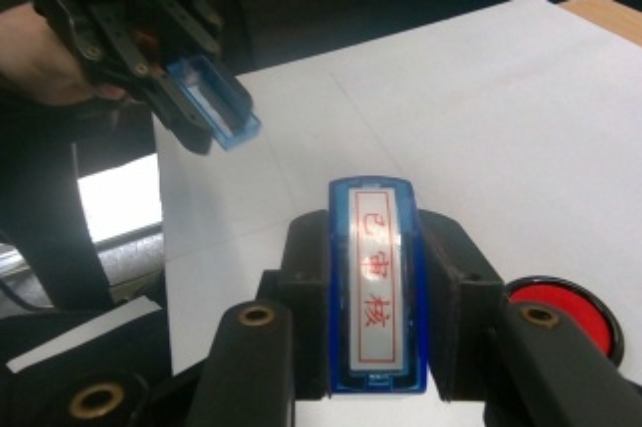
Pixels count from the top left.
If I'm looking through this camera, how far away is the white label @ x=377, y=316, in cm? 8.7 centimeters.
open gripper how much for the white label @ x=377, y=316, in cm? 1.0 centimeters.
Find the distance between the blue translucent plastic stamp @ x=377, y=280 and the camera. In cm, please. 8.9 centimeters.
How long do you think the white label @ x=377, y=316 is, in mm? 39 millimeters.
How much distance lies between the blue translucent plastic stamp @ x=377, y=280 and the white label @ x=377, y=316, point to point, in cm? 0.7 centimeters.
